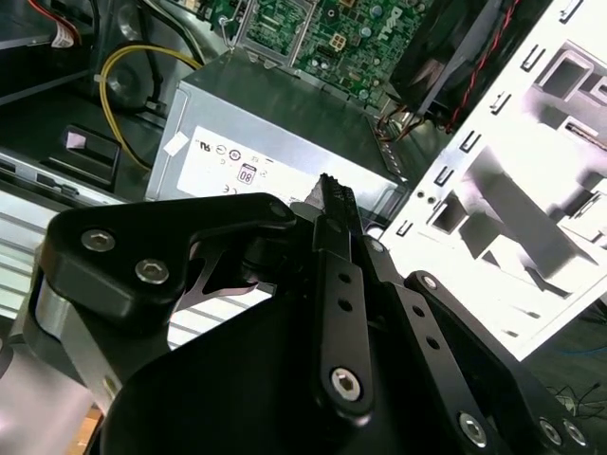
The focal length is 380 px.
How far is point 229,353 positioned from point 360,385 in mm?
25

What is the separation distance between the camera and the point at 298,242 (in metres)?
0.116

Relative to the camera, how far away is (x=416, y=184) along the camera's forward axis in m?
0.210

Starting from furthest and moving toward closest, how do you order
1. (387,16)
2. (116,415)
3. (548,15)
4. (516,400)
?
(387,16)
(548,15)
(516,400)
(116,415)

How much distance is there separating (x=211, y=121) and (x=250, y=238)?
4.67 inches

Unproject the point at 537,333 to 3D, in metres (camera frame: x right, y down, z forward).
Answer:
(0.319, 0.148, 0.505)

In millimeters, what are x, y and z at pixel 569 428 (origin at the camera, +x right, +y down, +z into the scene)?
(55, 43, 77)

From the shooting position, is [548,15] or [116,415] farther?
[548,15]

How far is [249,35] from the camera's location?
0.305 meters

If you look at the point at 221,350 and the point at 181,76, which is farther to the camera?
the point at 181,76

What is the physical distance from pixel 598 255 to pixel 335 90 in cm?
36.4

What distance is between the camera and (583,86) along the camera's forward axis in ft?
1.036

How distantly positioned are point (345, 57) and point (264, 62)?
0.068 metres

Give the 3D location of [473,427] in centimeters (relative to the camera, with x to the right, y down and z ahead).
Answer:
(3.0, 3.5, 6.5)

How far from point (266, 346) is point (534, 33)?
0.177 metres

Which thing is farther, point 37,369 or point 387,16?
point 37,369

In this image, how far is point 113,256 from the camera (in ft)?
0.243

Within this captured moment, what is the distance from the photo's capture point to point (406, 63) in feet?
0.847

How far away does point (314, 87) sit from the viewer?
332 millimetres

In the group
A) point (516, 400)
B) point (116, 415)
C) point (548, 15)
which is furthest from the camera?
point (548, 15)

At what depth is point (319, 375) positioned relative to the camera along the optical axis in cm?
6.2

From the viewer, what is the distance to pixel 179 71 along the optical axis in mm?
335
